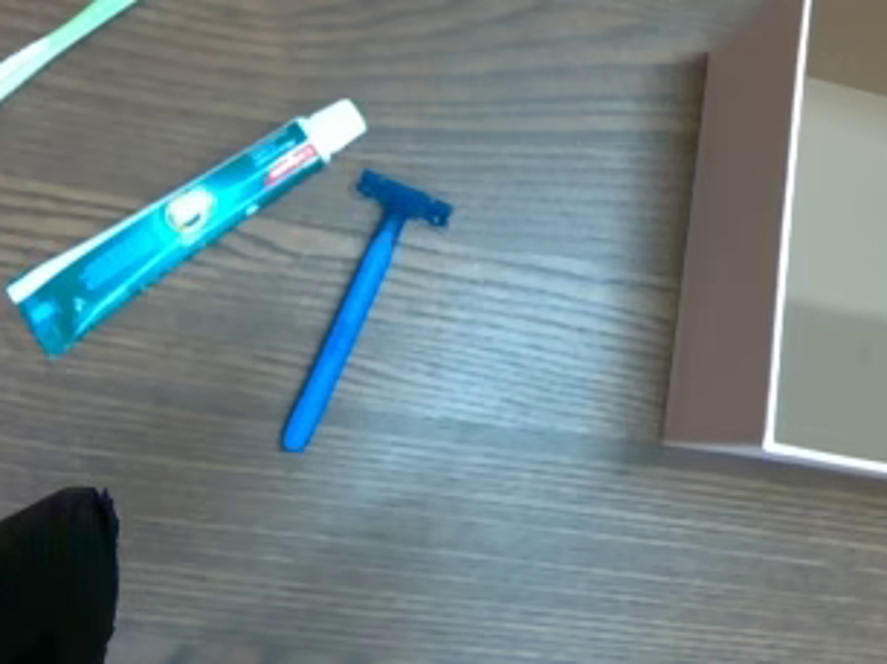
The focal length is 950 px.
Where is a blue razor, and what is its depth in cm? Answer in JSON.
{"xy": [407, 204], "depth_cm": 38.9}
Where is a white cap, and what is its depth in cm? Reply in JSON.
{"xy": [334, 126], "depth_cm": 38.0}
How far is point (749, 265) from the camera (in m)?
0.348
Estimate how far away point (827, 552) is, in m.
0.407
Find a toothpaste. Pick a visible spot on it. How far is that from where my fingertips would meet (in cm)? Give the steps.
Where the fingertips would meet: pixel (570, 539), depth: about 9.5 cm
Toothpaste: pixel (71, 291), depth: about 35.2 cm
Forward = object depth - fingertip depth = 35.2 - 9.5 = 25.7 cm
Right of the fingertips: about -19.1 cm
Down from the fingertips: about -0.2 cm
Total distance = sqrt(forward^2 + right^2 + down^2) = sqrt(25.7^2 + (-19.1)^2 + (-0.2)^2) = 32.0 cm
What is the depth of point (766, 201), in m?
0.345
